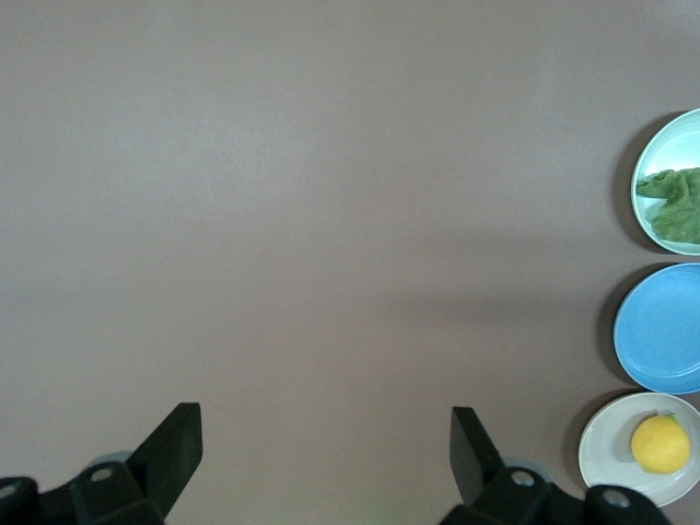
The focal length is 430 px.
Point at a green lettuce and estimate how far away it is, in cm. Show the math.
Position in the image: (676, 221)
Edge pixels: (667, 170), (667, 240)
Apparent size = 240 - 170 = 70 px
Physical size: about 9.7 cm
Distance from the camera = focal length * physical size / apparent size = 430 * 9.7 / 70 = 59.6 cm
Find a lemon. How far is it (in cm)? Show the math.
Position in the image: (660, 438)
Edge pixels: (661, 415), (661, 473)
Apparent size = 473 - 415 = 58 px
Physical size: about 8.2 cm
Distance from the camera = focal length * physical size / apparent size = 430 * 8.2 / 58 = 60.8 cm
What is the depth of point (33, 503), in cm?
9.8
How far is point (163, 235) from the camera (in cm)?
60.9
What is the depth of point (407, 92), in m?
0.574
